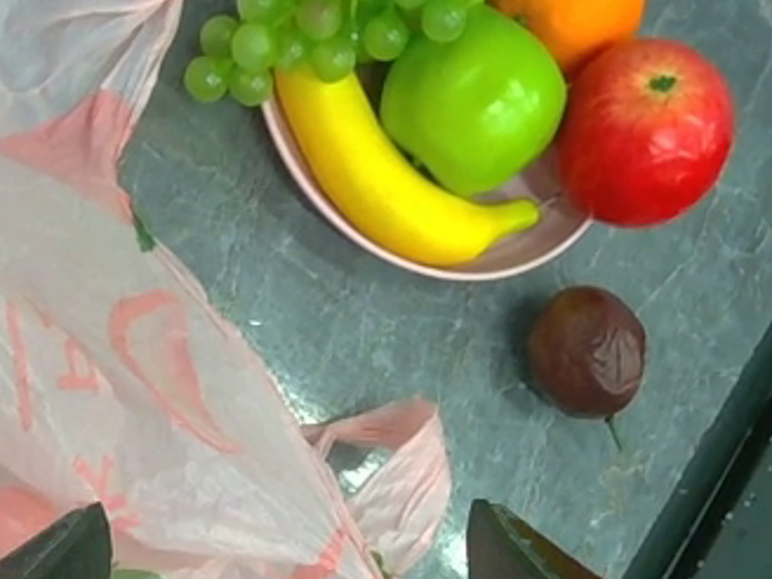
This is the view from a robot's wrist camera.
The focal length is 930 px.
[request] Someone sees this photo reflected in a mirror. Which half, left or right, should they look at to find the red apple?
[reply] left
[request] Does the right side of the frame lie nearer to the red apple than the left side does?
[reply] yes
